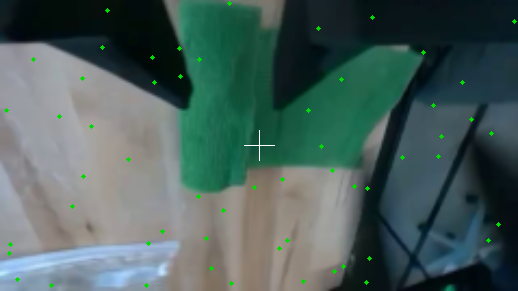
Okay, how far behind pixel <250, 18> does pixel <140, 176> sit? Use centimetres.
3.2
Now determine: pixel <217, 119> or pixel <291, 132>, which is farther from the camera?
pixel <291, 132>
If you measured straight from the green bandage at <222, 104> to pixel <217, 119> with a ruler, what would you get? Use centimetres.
1.0
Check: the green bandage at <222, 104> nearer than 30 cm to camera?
Yes.
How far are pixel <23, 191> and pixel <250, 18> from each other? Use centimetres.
17.3
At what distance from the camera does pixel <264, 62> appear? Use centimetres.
17.3
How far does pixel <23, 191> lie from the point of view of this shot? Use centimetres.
15.9
